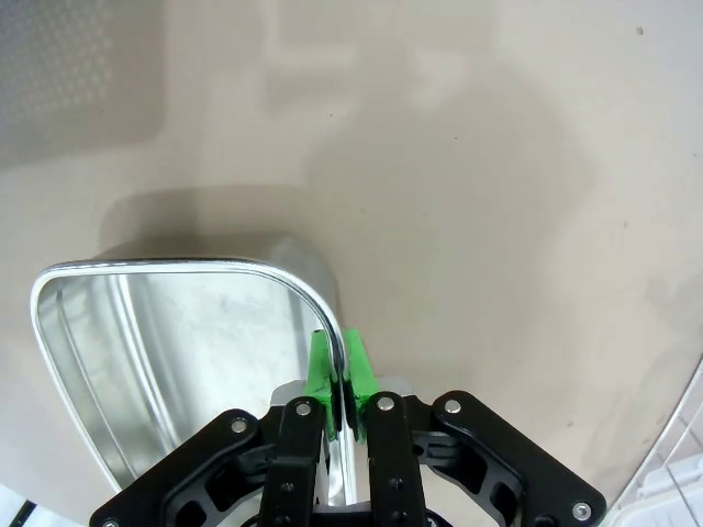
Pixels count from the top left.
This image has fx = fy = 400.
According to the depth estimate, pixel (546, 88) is 125 mm from the camera.
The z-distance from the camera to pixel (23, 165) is 149 mm.
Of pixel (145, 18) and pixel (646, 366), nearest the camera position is pixel (145, 18).
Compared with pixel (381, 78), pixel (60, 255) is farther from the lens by 39 mm.
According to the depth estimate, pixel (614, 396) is 181 mm from the camera.
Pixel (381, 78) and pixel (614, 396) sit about 199 mm from each other.
